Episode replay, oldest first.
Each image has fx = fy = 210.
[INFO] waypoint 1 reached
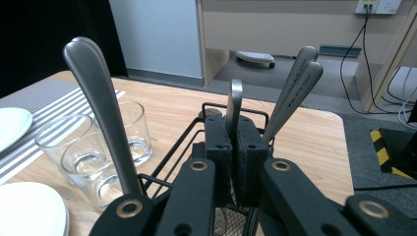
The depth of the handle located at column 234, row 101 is 8.8 cm.
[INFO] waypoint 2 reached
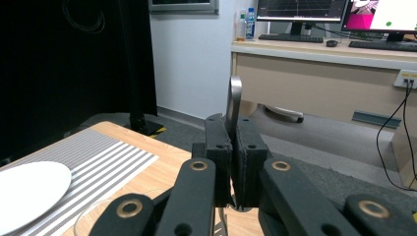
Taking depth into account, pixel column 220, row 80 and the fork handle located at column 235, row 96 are 155.7 cm apart.
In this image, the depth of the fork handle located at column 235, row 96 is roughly 8.9 cm.
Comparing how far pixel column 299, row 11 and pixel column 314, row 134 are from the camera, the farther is pixel column 314, row 134.
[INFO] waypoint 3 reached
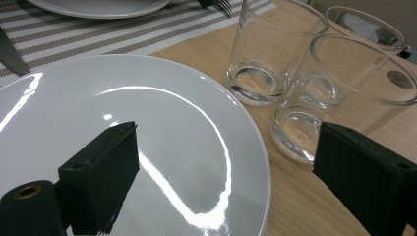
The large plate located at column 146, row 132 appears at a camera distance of 17.5 cm.
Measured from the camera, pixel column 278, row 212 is 15.5 cm away.
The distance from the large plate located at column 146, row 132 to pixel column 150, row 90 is 4.3 cm.
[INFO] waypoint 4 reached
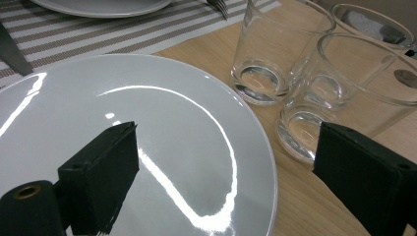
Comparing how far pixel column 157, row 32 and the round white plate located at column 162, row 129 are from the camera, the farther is pixel column 157, row 32.
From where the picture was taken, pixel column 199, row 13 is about 32.5 cm away.
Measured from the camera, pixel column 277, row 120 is 20.3 cm away.
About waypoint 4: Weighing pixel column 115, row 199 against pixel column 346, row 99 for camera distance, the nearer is pixel column 115, row 199.
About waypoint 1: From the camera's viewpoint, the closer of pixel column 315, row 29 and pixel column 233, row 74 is pixel column 315, row 29.
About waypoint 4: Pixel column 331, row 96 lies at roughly 13.4 cm from the camera.
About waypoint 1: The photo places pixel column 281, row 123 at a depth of 17.8 cm.
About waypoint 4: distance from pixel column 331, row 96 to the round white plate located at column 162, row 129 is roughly 12.5 cm
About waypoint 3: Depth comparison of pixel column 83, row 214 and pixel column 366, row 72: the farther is pixel column 366, row 72.
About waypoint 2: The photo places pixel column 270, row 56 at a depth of 137.0 cm.
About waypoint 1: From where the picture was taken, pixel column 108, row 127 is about 12.5 cm away.
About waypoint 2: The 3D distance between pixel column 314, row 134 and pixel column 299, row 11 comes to 95.4 cm.
